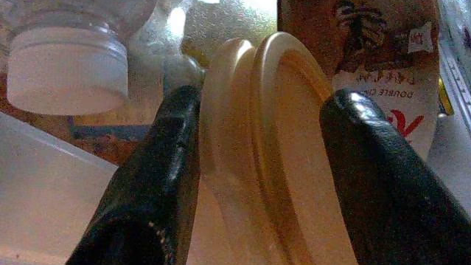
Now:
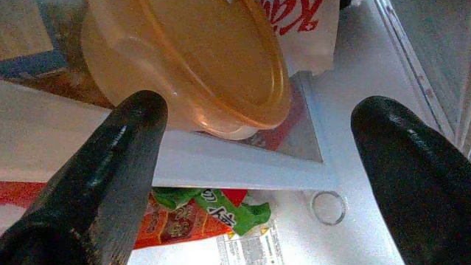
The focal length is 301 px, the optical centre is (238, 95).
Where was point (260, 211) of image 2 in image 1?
out of view
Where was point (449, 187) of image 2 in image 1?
on the gripper
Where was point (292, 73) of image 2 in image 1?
hidden
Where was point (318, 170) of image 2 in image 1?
out of view
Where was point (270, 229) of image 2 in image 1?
out of view
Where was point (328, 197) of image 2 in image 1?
out of view
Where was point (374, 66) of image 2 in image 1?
[459, 189]
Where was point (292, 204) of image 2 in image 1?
out of view
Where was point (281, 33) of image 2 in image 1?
hidden
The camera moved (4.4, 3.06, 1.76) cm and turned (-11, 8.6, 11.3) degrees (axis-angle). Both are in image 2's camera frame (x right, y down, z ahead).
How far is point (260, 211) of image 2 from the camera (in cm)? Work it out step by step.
Match in image 1: out of view, so can't triangulate
Depth by eye ~ 39.8 cm
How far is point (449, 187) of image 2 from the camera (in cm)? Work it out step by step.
Match in image 1: it moves with the camera, so can't triangulate
Depth by eye ~ 6.2 cm
